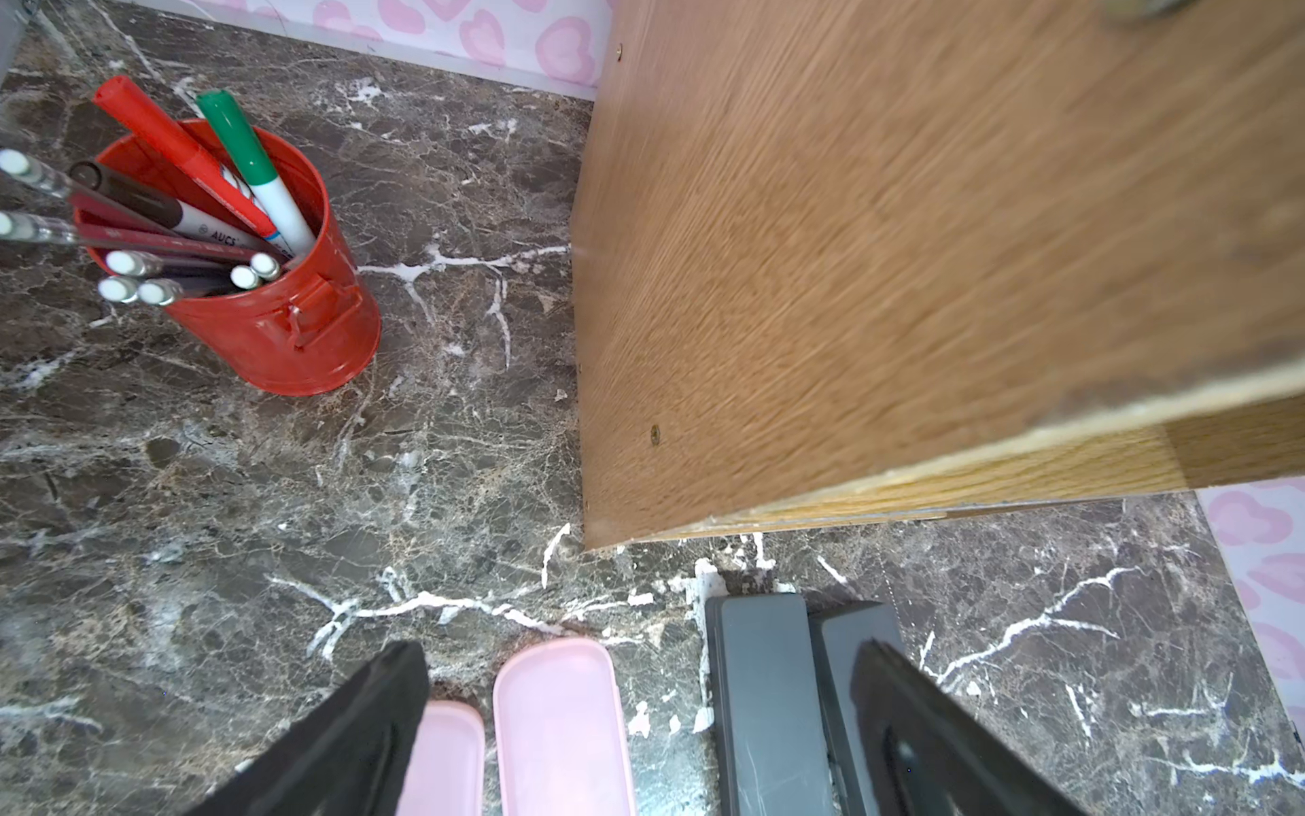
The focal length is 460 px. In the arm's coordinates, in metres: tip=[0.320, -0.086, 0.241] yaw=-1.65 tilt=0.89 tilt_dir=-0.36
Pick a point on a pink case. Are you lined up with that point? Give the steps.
Pink case: pixel (559, 718)
Going straight down, the gripper lands at: (526, 620)
Offset right in the picture ≈ 0.022 m
Offset up in the picture ≈ -0.049 m
Picture right, in the arm's axes = (cos(yaw), sin(yaw)) = (cos(-1.65), sin(-1.65)) = (-0.079, -0.997)
Picture up, in the arm's axes = (-sin(yaw), cos(yaw)) = (0.997, -0.079)
Move = offset right × picture right + offset up × picture up = 0.022 × (-0.079, -0.997) + (-0.049) × (0.997, -0.079) = (-0.051, -0.018) m
Target = tip + move = (0.320, -0.086) + (-0.051, -0.018) = (0.269, -0.104) m
Length of the move = √((-0.051)² + (-0.018)²) = 0.054 m
Lined up (within 0.02 m)? 0.054 ≥ 0.02, so no
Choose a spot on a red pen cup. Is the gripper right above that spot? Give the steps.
Red pen cup: pixel (296, 332)
Going straight down, the gripper lands at: (526, 620)
Offset right in the picture ≈ -0.133 m
Offset up in the picture ≈ 0.131 m
Picture right, in the arm's axes = (cos(yaw), sin(yaw)) = (cos(-1.65), sin(-1.65)) = (-0.079, -0.997)
Picture up, in the arm's axes = (-sin(yaw), cos(yaw)) = (0.997, -0.079)
Move = offset right × picture right + offset up × picture up = -0.133 × (-0.079, -0.997) + 0.131 × (0.997, -0.079) = (0.141, 0.122) m
Target = tip + move = (0.320, -0.086) + (0.141, 0.122) = (0.461, 0.036) m
Length of the move = √(0.141² + 0.122²) = 0.186 m
Lined up (within 0.02 m)? 0.186 ≥ 0.02, so no
